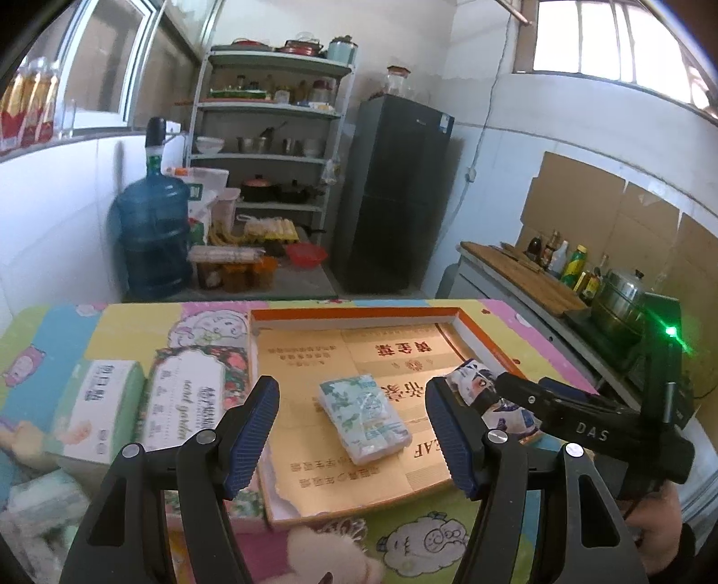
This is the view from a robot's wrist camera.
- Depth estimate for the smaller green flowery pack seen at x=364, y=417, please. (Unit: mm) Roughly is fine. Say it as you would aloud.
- Two hundred four millimetres.
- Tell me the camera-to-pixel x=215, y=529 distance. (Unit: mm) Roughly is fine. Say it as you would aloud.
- Thirty-seven millimetres.
